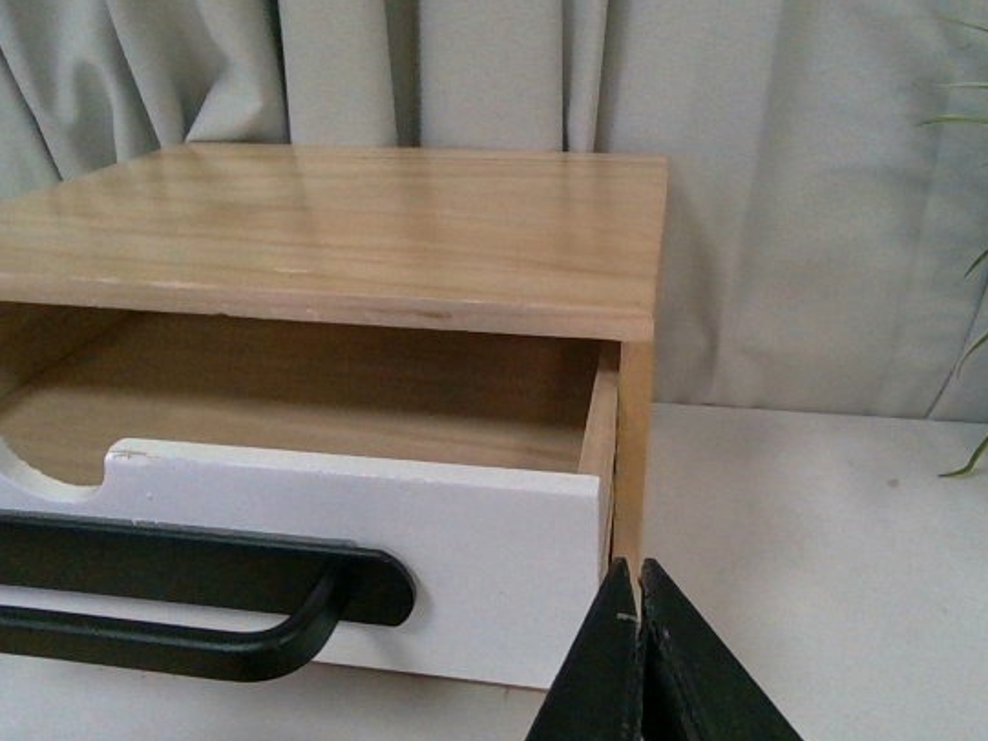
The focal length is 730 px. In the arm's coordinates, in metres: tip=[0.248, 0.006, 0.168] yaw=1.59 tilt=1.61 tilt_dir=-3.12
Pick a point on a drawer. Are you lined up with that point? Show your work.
Drawer: at (382, 418)
Spot straight below the gripper: below the picture
Gap right in the picture ≈ -0.096 m
Gap up in the picture ≈ 0.234 m
Picture right, in the arm's axes = (cos(yaw), sin(yaw)) = (cos(1.59), sin(1.59)) = (-0.019, 1.000)
Picture up, in the arm's axes = (-sin(yaw), cos(yaw)) = (-1.000, -0.019)
Move = gap right × picture right + gap up × picture up = -0.096 × (-0.019, 1.000) + 0.234 × (-1.000, -0.019) = (-0.232, -0.100) m
Target = tip + move = (0.248, 0.006) + (-0.232, -0.100) = (0.016, -0.094) m
Distance to move = √((-0.232)² + (-0.100)²) = 0.253 m
Lined up (within 0.02 m)? 0.253 ≥ 0.02, so no
